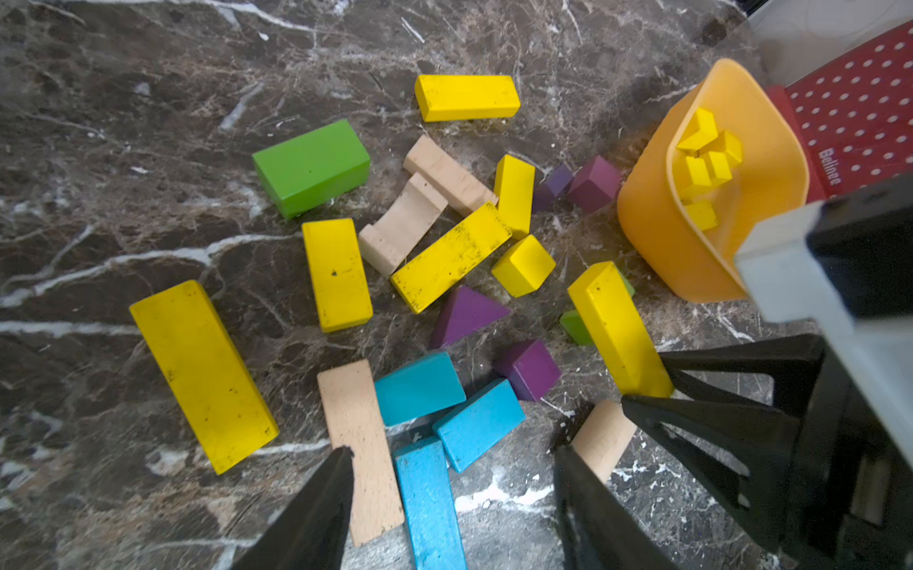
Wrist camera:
[request] Work out how long the slim yellow bar at (220, 400) is. In mm, please.
[reply] about 89 millimeters
[request] Need the closer of the purple cube at (528, 365) and the slim yellow bar at (220, 400) to the camera.
[reply] the slim yellow bar
[request] Could you tell me how far apart the purple cube at (528, 365) and the purple triangle at (471, 311) really are in mm?
[reply] about 52 millimeters
[request] camera to the purple triangle at (471, 311) distance pls
In mm, please.
[reply] about 207 millimeters
